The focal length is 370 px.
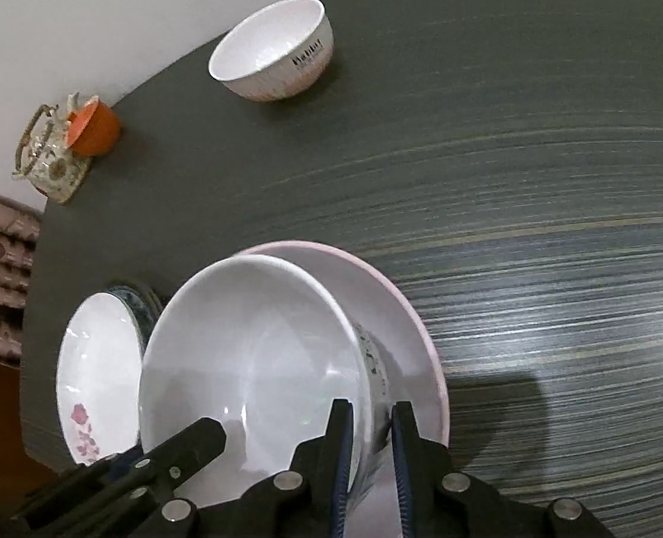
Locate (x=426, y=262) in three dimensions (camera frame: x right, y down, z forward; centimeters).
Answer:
(5.3, -0.4, 20.0)

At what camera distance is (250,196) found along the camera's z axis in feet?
0.880

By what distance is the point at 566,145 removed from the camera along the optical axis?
0.185m

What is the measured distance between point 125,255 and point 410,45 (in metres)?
0.321

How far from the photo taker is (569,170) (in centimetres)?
18.0

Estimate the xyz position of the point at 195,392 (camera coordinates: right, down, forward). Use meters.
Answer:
(-0.066, 0.056, 0.156)

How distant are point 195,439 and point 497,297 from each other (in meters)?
0.163

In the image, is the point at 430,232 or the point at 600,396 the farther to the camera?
the point at 430,232

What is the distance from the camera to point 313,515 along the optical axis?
0.218 feet

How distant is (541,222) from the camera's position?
7.08 inches

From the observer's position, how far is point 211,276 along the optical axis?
0.137 meters

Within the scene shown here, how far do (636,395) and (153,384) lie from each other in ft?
0.795

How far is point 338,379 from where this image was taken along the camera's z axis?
149mm

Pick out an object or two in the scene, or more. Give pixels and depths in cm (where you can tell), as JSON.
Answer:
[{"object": "dark striped table", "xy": [613, 258], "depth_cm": 15.7}, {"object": "floral plate", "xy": [97, 377], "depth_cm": 27.3}, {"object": "white bowl", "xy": [245, 353], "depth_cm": 16.4}, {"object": "pink-rimmed bowl", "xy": [411, 331]}]

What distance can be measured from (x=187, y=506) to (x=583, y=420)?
0.182 meters

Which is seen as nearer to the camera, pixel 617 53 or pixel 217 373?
pixel 217 373

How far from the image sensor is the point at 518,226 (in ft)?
0.606
